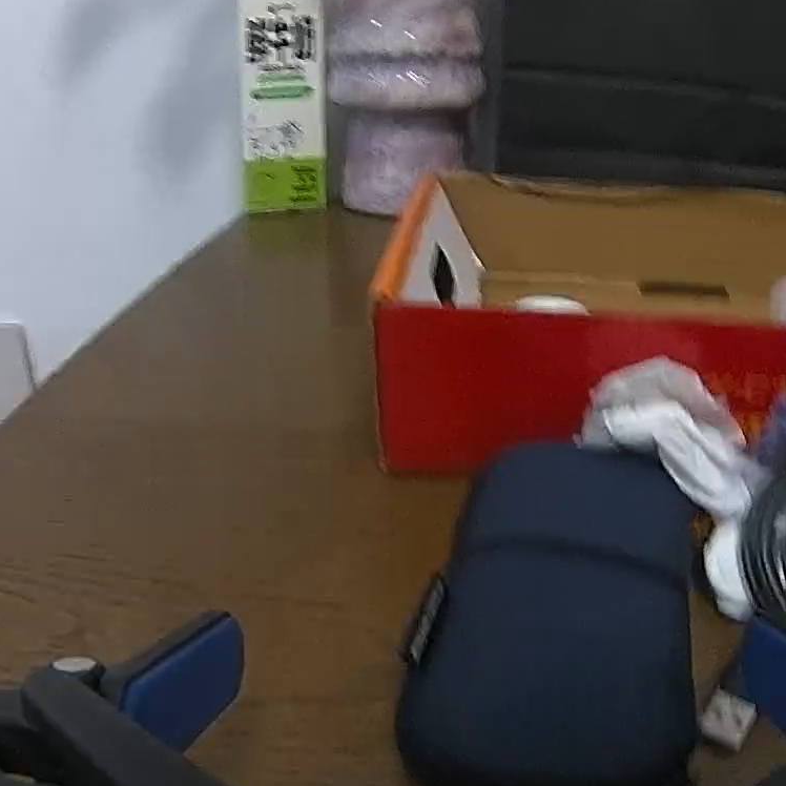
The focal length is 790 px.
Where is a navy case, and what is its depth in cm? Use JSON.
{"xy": [544, 700], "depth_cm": 17.6}
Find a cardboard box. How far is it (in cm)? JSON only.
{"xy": [673, 272], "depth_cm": 49.3}
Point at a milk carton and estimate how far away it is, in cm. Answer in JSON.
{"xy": [282, 49], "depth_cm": 59.8}
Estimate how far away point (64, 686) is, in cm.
8.5
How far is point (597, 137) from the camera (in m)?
0.609
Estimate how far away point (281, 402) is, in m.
0.358
